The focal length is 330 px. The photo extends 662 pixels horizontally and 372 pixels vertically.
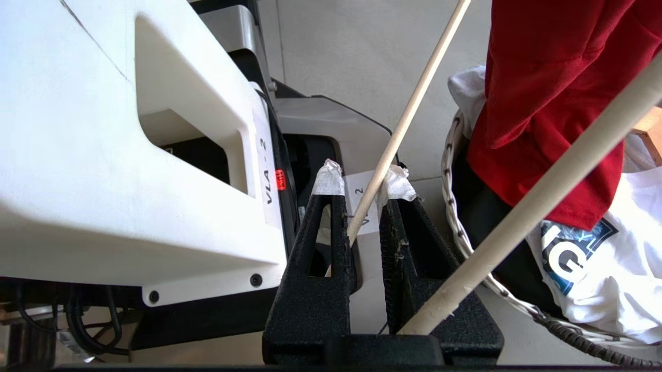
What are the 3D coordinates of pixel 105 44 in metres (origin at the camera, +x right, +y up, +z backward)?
(-0.082, 0.051, -0.119)

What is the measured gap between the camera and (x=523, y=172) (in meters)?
0.418

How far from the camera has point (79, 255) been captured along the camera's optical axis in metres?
0.133

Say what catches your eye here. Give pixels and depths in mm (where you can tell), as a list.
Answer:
- garment (537,77): 283 mm
- hanger (414,103)

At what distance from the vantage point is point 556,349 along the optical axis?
2.277ft

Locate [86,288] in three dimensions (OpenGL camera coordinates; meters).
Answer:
(-0.233, -0.096, -0.310)

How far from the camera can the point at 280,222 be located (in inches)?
12.25

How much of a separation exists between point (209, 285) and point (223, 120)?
0.143 meters

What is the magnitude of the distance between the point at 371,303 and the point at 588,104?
350 millimetres

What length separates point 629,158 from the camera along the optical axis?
444 mm

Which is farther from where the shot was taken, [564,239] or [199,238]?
[564,239]

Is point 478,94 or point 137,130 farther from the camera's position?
point 478,94

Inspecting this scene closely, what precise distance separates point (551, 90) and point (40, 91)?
337 mm

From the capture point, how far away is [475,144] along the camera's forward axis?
0.456 meters

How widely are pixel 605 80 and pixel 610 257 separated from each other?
218 millimetres

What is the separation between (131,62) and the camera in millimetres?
132

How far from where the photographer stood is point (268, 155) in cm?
31.4

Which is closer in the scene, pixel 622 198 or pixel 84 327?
pixel 84 327
